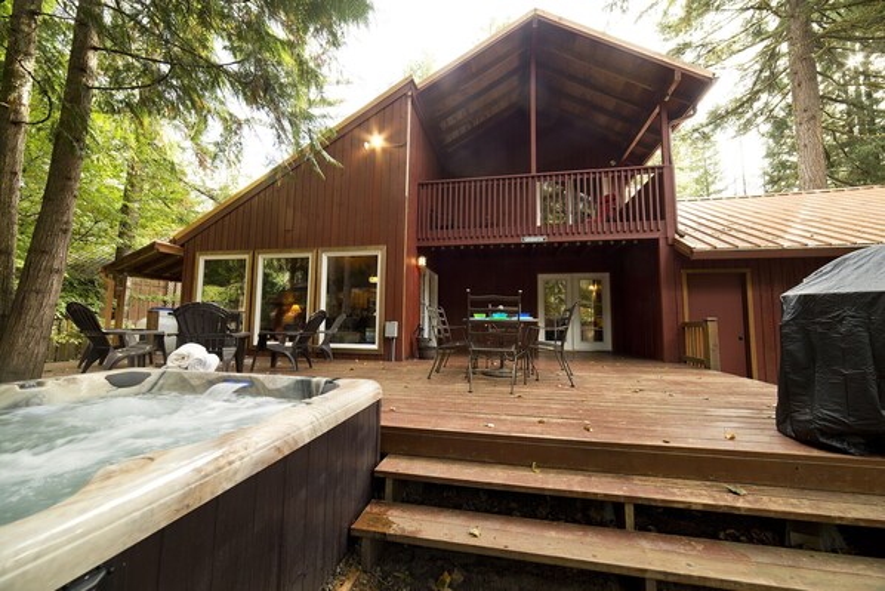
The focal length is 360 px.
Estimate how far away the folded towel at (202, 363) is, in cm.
317.2
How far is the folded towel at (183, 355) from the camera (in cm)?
309.8
